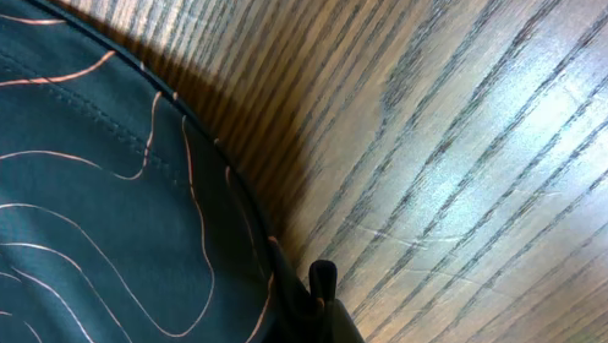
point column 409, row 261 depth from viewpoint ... 12.2cm
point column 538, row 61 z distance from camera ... 9.0cm
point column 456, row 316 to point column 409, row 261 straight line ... 3.0cm
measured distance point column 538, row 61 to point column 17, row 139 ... 13.8cm
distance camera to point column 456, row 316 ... 13.2cm
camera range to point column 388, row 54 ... 9.2cm
